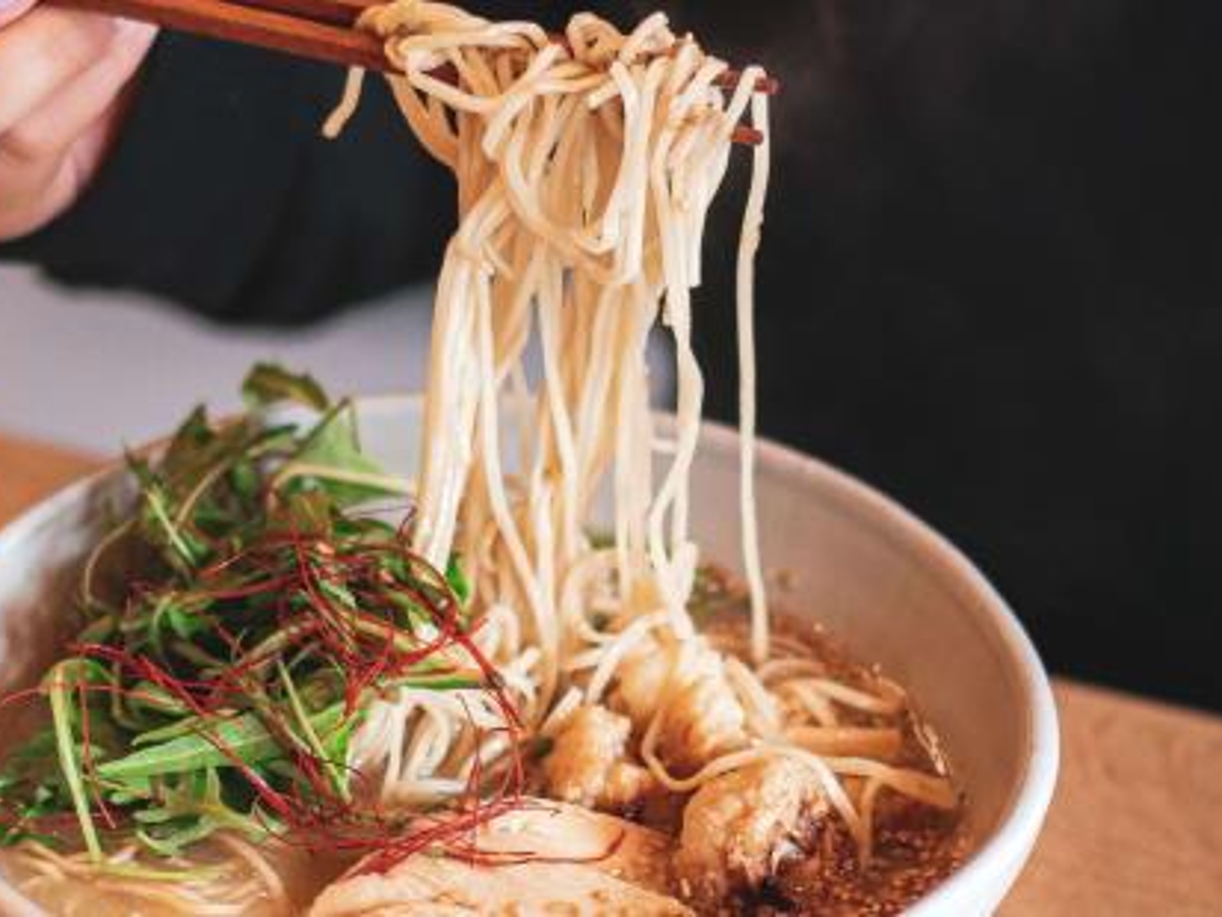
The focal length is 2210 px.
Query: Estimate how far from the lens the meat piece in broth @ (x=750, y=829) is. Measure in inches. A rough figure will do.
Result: 14 in
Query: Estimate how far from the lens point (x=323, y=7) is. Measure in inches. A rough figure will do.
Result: 15 in
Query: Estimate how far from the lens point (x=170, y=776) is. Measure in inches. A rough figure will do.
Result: 15 in
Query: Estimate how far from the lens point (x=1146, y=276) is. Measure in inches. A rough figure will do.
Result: 20 in
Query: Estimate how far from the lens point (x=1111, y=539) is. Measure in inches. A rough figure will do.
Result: 21 in
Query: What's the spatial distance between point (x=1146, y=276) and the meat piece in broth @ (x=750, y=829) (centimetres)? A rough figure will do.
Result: 22 cm
